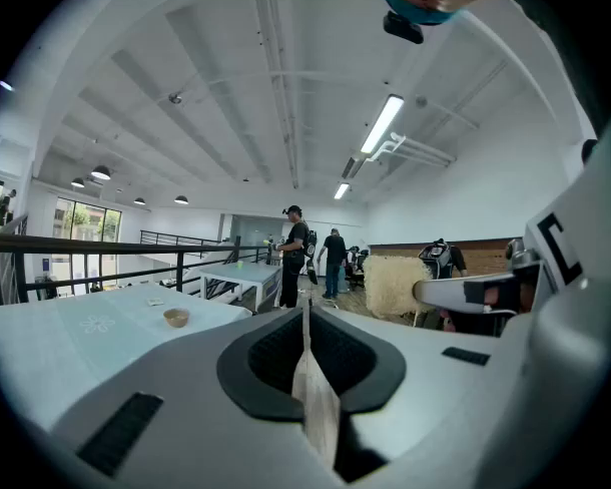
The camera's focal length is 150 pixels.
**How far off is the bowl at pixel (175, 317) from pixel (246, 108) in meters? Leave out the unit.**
3.36

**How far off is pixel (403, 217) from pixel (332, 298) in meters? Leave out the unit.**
2.70

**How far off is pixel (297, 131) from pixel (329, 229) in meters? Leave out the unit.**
3.82

